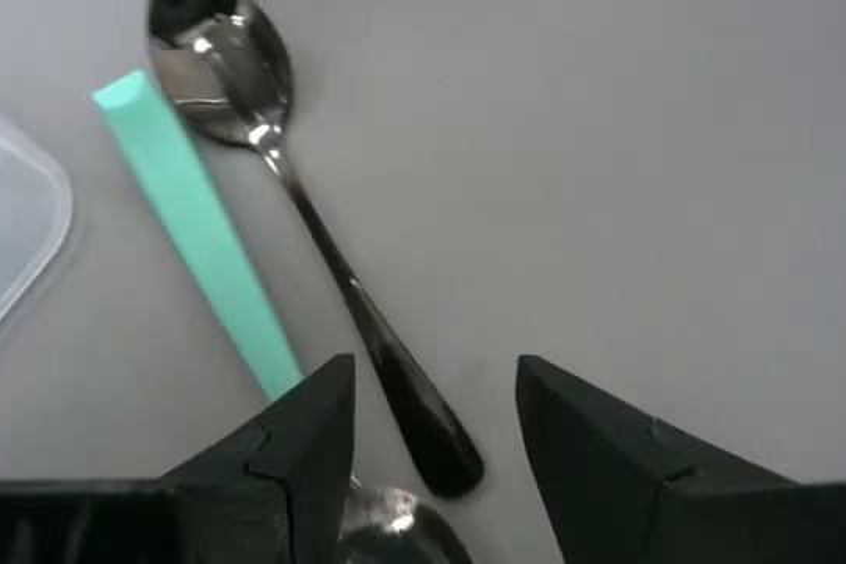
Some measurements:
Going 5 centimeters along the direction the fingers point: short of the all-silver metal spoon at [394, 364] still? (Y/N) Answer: N
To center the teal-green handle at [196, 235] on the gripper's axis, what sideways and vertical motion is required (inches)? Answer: Left 2.5 inches; up 0.8 inches
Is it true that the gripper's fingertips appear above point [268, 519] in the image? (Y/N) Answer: Y
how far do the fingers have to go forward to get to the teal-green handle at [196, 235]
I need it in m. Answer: 0.037 meters
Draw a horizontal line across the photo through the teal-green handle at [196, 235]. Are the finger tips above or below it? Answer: Below
